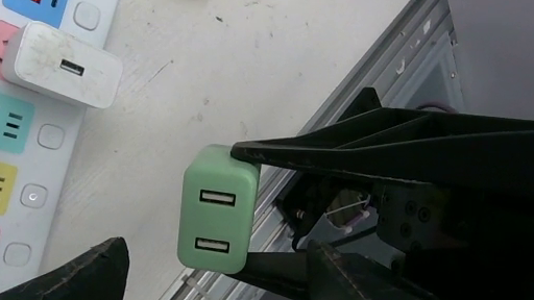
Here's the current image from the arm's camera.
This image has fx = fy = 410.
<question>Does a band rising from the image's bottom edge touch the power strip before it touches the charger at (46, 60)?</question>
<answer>Yes</answer>
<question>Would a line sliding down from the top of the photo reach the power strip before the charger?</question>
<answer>No</answer>
